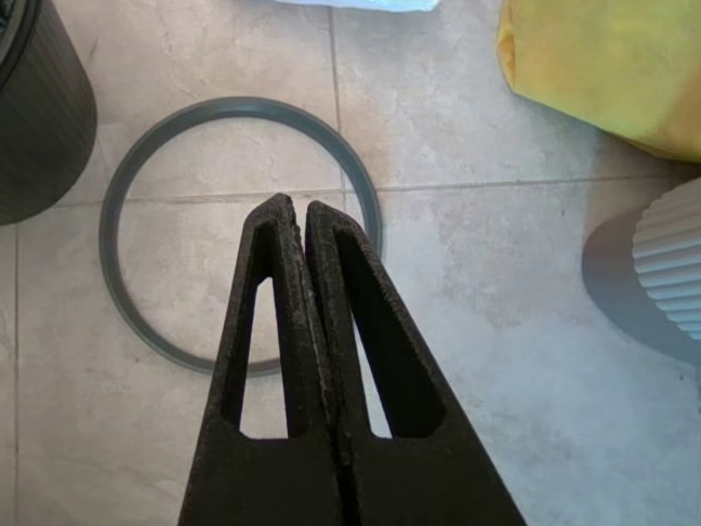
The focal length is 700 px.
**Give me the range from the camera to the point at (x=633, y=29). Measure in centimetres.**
54.6 cm

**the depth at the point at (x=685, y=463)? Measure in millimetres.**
652 mm

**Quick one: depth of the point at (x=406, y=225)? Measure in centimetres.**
64.4 cm

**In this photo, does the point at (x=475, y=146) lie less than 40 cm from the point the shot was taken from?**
no

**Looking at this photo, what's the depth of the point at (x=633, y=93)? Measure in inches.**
22.2 in

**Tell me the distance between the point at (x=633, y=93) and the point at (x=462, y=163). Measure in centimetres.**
15.2 cm

